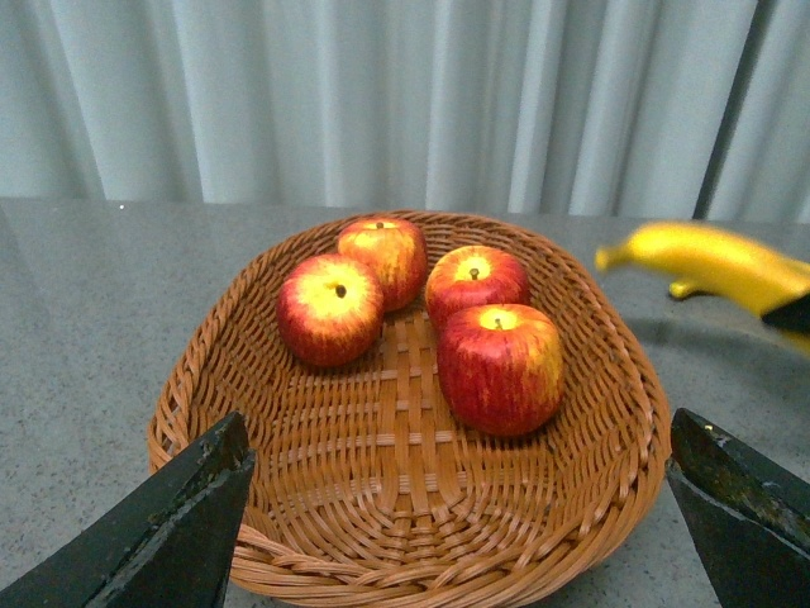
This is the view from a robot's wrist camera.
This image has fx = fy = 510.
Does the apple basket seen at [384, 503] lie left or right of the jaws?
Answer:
Left
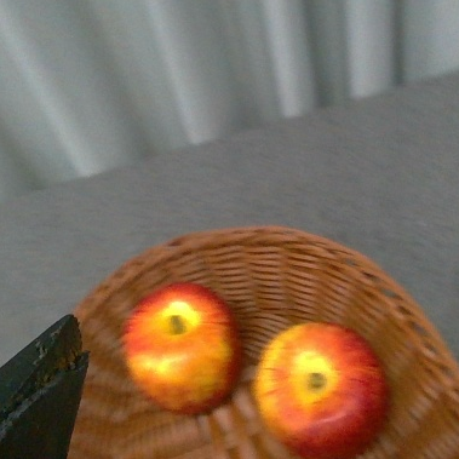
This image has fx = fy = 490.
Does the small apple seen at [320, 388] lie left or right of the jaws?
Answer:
Right
